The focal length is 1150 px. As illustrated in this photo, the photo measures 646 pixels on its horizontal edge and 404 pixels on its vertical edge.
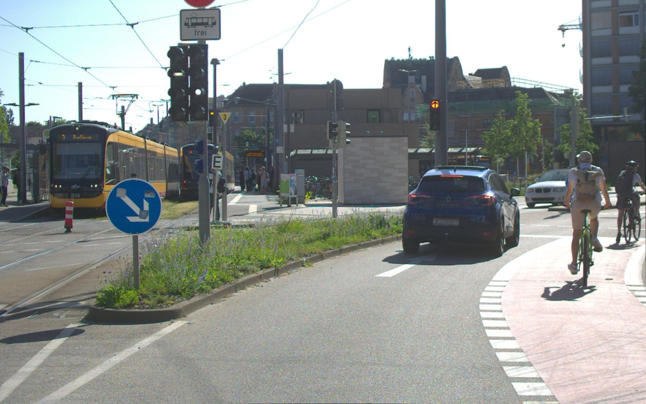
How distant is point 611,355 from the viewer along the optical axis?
9915mm

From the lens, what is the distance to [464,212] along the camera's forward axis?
20.3 m

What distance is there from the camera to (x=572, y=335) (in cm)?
1104

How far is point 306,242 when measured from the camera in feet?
64.5

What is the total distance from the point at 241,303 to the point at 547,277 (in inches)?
215

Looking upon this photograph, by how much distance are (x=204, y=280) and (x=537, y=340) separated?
4223 millimetres

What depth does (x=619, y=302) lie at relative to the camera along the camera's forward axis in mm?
13764

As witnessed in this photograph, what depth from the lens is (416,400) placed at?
8060 millimetres

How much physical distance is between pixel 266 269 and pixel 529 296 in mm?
3822

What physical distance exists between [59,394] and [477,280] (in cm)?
921

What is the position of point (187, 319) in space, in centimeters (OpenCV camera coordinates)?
(-137, 124, 1180)

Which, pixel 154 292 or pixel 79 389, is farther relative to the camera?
pixel 154 292

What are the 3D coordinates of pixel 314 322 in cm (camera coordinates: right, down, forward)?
(-6, 125, 1173)

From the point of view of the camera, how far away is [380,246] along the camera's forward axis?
22238 mm

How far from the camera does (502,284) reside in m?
15.8

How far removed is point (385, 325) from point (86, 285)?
561cm

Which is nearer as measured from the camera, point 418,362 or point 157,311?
point 418,362

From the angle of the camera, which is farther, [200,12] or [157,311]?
[200,12]

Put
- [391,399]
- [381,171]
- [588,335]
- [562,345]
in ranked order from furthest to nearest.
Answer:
[381,171] → [588,335] → [562,345] → [391,399]

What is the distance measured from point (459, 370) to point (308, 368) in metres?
1.19

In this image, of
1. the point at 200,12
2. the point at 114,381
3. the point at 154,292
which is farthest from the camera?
the point at 200,12

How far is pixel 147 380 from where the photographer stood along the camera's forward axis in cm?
859

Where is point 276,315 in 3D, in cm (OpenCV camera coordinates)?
(-47, 124, 1220)
